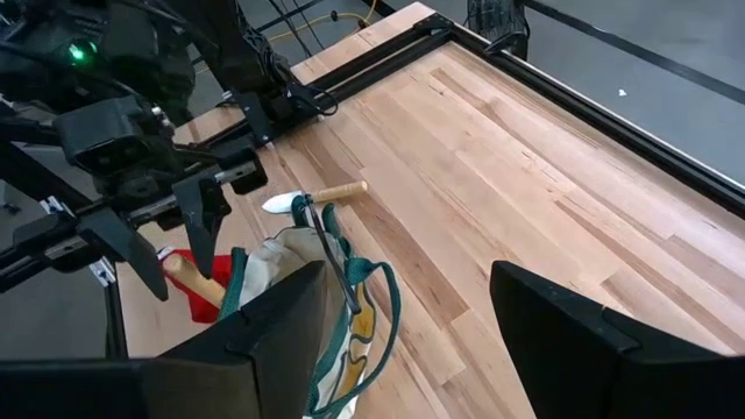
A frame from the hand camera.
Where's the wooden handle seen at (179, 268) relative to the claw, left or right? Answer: left
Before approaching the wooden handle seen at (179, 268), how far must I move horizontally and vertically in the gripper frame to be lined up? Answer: 181 mm to the left, 103 mm down
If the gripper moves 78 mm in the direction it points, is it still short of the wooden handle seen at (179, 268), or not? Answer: yes
